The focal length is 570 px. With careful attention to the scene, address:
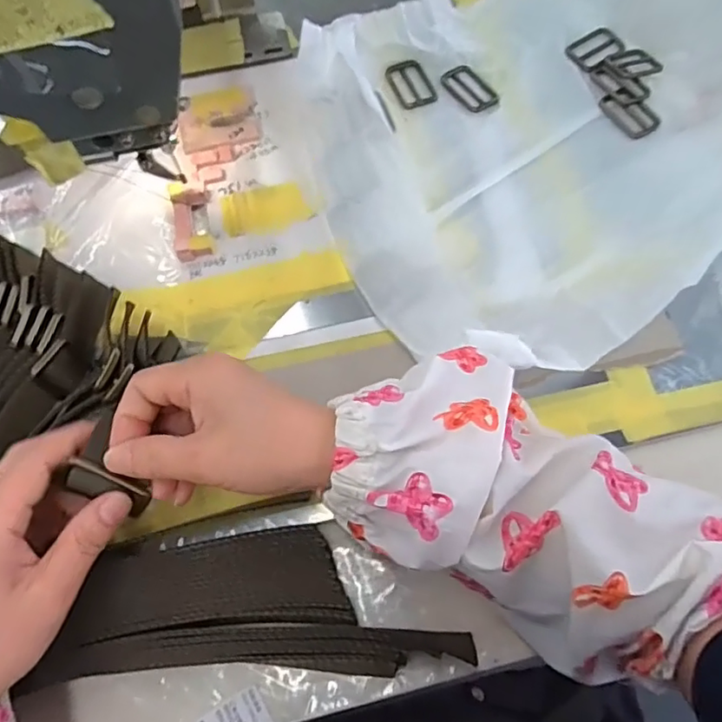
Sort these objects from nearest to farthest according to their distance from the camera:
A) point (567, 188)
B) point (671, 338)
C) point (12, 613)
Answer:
point (12, 613)
point (671, 338)
point (567, 188)

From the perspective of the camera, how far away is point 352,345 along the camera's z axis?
36.5 cm

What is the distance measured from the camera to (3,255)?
344 millimetres

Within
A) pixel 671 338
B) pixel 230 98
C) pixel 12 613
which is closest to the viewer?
pixel 12 613

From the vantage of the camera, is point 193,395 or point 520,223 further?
point 520,223

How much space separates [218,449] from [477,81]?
351 millimetres

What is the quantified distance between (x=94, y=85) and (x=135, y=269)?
15.5cm

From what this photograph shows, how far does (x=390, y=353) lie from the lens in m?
0.361

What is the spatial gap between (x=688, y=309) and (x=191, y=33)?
427 mm

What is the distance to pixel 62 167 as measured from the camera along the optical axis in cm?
32.7

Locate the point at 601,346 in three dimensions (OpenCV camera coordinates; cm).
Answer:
(14.8, -0.9, 34.8)

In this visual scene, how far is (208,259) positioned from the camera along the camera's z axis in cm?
38.8

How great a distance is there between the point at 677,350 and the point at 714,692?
198 millimetres

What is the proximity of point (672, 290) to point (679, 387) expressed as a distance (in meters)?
0.060

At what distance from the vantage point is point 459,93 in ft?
1.413

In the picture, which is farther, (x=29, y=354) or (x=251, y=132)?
(x=251, y=132)

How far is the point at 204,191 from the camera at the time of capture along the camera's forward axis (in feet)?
1.322

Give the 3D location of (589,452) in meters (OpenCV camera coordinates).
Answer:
(0.107, 0.043, 0.265)

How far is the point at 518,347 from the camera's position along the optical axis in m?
0.322

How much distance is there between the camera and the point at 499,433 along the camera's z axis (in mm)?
249

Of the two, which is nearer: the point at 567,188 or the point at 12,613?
the point at 12,613

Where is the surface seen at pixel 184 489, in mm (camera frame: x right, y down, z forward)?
(-89, 65, 285)

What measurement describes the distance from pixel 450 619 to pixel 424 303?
0.182 metres
